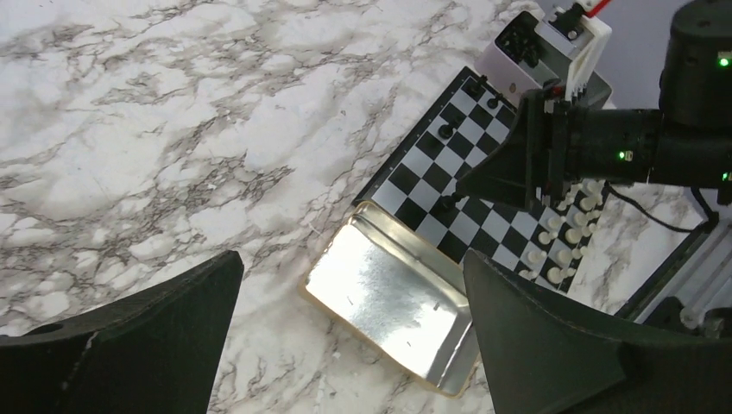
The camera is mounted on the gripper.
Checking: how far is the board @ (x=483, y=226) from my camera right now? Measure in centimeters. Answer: About 46.6 cm.
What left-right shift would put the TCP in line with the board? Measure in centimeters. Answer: Right by 15.1 cm.
